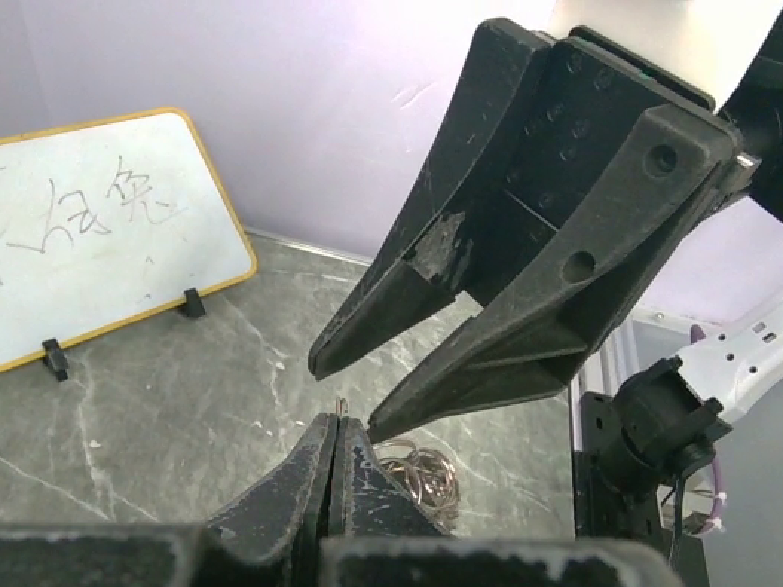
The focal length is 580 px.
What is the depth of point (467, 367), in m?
0.177
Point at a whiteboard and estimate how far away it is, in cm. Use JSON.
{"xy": [66, 234], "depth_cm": 57.7}
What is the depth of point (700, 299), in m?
0.770
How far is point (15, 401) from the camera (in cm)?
54.0
